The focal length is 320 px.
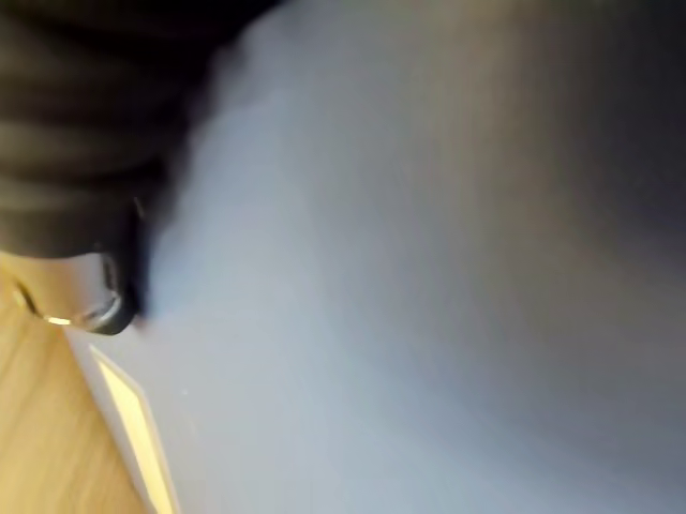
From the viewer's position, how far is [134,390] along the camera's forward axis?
0.693ft

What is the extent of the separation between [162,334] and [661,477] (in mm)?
215

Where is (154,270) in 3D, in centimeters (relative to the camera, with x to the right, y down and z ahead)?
(-9.8, 0.0, 18.0)

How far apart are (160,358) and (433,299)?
0.18m

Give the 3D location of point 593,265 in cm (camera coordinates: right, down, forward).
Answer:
(6.2, -0.1, 7.8)

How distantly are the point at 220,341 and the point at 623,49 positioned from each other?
16.9cm

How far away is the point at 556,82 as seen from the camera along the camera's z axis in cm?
6.9

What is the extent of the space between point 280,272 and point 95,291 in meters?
0.07

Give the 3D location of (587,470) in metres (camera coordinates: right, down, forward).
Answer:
(0.075, 0.059, 0.095)

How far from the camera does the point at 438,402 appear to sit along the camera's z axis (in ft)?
0.32

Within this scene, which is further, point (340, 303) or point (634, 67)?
point (340, 303)

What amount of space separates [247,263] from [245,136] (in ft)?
0.15

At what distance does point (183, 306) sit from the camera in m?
0.18

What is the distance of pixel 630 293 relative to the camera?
75 millimetres

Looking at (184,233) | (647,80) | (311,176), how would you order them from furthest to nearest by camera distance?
(184,233) > (311,176) > (647,80)

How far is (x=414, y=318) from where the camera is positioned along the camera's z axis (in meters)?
0.09

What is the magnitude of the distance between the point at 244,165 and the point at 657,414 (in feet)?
0.43

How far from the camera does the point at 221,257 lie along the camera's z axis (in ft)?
0.44

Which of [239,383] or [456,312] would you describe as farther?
[239,383]

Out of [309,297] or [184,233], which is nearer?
[309,297]

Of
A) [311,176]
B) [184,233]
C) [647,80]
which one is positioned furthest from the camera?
[184,233]

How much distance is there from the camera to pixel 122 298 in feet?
0.40

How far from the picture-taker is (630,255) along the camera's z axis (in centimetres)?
7.3
